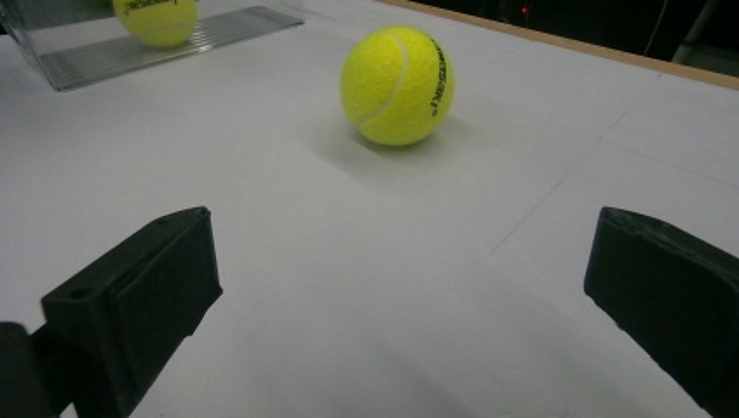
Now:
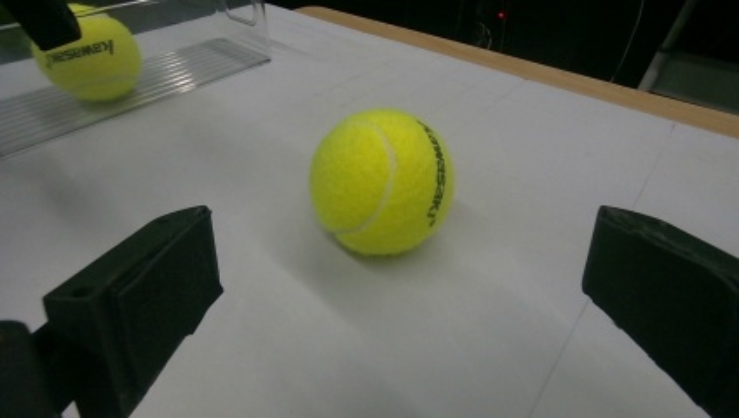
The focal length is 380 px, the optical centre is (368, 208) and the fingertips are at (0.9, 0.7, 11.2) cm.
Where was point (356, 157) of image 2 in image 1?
[377, 54]
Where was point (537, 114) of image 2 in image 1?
[537, 64]
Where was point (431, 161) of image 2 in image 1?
[435, 60]
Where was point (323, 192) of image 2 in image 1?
[350, 85]
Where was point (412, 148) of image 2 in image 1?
[420, 49]
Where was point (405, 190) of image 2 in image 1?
[414, 80]
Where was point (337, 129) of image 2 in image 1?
[363, 39]
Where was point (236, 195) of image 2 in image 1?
[276, 112]
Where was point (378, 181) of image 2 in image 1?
[394, 71]
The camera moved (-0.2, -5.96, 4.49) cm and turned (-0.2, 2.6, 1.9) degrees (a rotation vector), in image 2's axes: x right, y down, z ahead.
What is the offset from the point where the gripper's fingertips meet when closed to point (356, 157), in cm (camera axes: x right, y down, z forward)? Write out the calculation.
In image 1: (377, 54)
Lens distortion: small
Without the rotation = (377, 54) rotated by (0.2, -2.6, -1.9) degrees = (355, 52)
Parallax in y = 52 − 157 = -105 px
Pixels from centre = 52 − 208 = -156 px
Depth = (focal length × move down − pixels from centre × move ahead) ÷ parallax = (380 × (-5.96) − (-156) × 4.49) ÷ (-105) = (-2264.8 − (-700.44)) ÷ (-105) = -1564.36 ÷ (-105) = 14.9 cm
Right of the camera = (x − centre x) × depth ÷ focal length = (356 − 368) × 14.9 ÷ 380 = -0.5 cm
Down from the camera = (y − centre y) × depth ÷ focal length = (157 − 208) × 14.9 ÷ 380 = -2.0 cm
From the fingertips = (right, down, depth) − fingertips = (-0.5, -2.0, 14.9) − (0.9, 0.7, 11.2) = (-1.4, -2.7, 3.7) cm
Between the fingers? no
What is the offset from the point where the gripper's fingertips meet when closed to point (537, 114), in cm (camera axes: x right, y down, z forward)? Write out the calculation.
In image 1: (537, 64)
Lens distortion: small
Without the rotation = (537, 64) rotated by (0.2, -2.6, -1.9) degrees = (512, 60)
Parallax in y = 60 − 114 = -54 px
Pixels from centre = 60 − 208 = -148 px
Depth = (focal length × move down − pixels from centre × move ahead) ÷ parallax = (380 × (-5.96) − (-148) × 4.49) ÷ (-54) = (-2264.8 − (-664.52)) ÷ (-54) = -1600.28 ÷ (-54) = 29.6 cm
Right of the camera = (x − centre x) × depth ÷ focal length = (537 − 368) × 29.6 ÷ 380 = 13.2 cm
Down from the camera = (y − centre y) × depth ÷ focal length = (114 − 208) × 29.6 ÷ 380 = -7.3 cm
From the fingertips = (right, down, depth) − fingertips = (13.2, -7.3, 29.6) − (0.9, 0.7, 11.2) = (12.3, -8.0, 18.4) cm
Between the fingers? no
